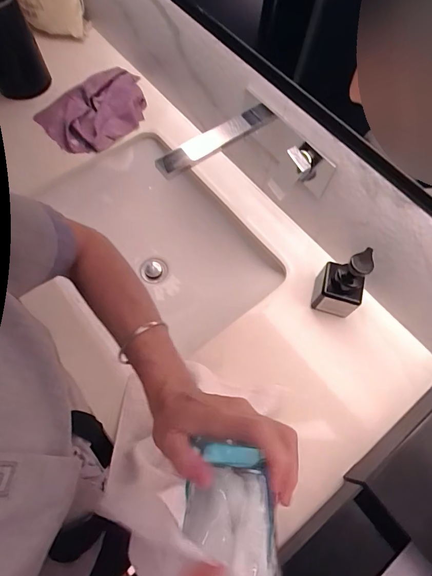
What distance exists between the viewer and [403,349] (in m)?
0.619

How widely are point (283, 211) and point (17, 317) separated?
56.2 centimetres

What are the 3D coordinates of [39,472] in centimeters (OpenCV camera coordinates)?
(-12.8, 13.3, 25.6)

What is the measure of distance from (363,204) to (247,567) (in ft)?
1.584

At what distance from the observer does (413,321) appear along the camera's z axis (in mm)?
613

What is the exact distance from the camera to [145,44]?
0.784 metres

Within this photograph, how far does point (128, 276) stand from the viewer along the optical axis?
15.32 inches

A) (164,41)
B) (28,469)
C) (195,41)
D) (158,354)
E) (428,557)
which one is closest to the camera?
(28,469)

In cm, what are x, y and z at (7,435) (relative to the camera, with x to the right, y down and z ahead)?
(-14.2, 10.0, 24.1)

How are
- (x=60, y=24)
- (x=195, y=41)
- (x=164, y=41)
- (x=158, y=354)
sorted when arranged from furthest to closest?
1. (x=60, y=24)
2. (x=164, y=41)
3. (x=195, y=41)
4. (x=158, y=354)

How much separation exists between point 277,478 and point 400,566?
1.263 feet

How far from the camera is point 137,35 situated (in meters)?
0.794

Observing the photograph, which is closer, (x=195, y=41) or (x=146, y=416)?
(x=146, y=416)

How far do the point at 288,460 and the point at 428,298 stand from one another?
0.430 m

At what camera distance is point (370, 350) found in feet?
2.098

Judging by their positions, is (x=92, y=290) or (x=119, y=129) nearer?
(x=92, y=290)

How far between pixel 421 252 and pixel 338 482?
1.186 feet

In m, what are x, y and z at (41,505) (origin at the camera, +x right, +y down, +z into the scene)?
(-0.127, 0.157, 0.255)

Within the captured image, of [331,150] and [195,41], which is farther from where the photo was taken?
[195,41]

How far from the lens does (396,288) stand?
596 mm

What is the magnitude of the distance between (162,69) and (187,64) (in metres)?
0.112

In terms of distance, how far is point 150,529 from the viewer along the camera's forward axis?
0.246 meters

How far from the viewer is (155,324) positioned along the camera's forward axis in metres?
0.375
